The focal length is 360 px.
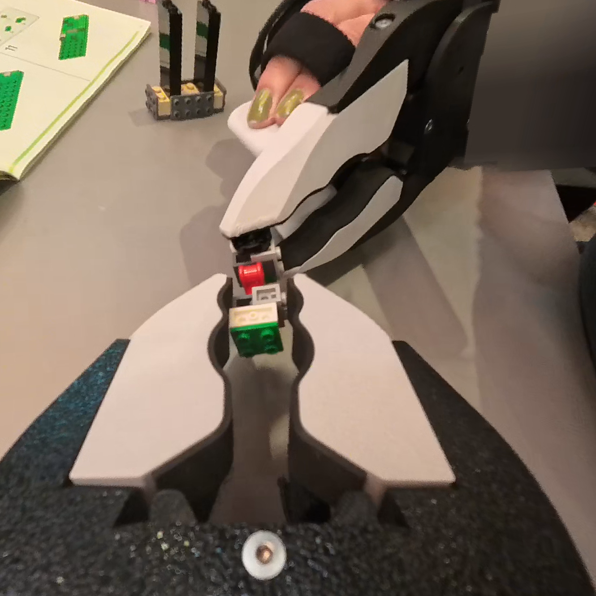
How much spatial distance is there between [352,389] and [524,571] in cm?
3.9

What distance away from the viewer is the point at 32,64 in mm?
229

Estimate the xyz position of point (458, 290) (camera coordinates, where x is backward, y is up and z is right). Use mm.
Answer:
(-235, 4, 97)

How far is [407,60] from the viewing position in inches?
5.59

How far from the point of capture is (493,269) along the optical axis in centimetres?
25.6

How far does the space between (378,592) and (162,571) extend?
0.03 meters

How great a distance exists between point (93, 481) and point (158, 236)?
152mm

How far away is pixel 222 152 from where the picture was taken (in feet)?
0.79

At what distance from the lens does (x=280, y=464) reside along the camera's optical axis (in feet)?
0.49

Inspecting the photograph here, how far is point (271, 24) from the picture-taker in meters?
0.17

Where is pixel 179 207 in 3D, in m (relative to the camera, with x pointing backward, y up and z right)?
(-0.205, 0.053, -0.070)

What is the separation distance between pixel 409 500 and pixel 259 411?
103 mm

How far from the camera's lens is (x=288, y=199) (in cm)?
13.4

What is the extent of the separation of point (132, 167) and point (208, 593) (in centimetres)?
22.2

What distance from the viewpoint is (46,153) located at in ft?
0.65

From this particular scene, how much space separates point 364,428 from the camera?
73 millimetres

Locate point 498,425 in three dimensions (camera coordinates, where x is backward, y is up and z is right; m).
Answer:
(-0.192, -0.064, 0.098)
